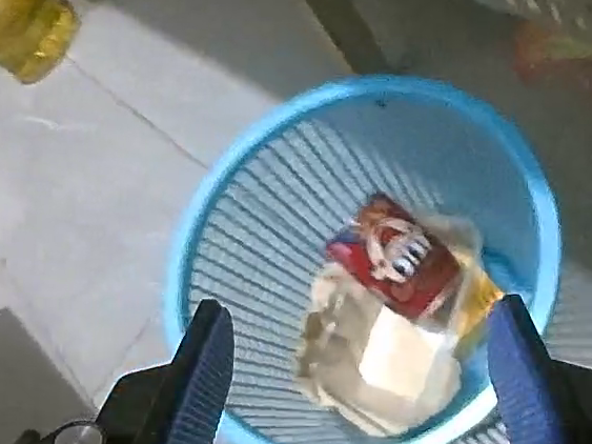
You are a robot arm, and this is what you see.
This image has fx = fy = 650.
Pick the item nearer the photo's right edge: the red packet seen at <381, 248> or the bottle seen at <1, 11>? the red packet
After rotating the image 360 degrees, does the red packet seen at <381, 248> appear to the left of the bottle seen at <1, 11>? no
